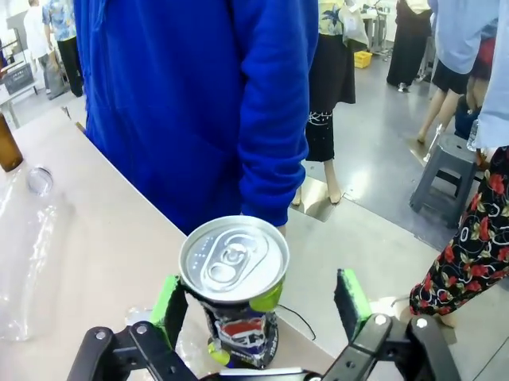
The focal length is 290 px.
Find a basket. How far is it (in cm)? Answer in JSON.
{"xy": [361, 59], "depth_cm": 337.7}
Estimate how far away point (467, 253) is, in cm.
54.0
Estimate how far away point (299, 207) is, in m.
1.527
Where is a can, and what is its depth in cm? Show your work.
Location: (234, 259)
Endpoints: (183, 283), (279, 297)
Size in the image = √((279 - 183)² + (297 - 283)²) = 97 px
Physical size ≈ 4.4 cm
Depth = focal length × physical size / size in the image = 290 × 4.4 / 97 = 13.2 cm
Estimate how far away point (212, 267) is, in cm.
12.7
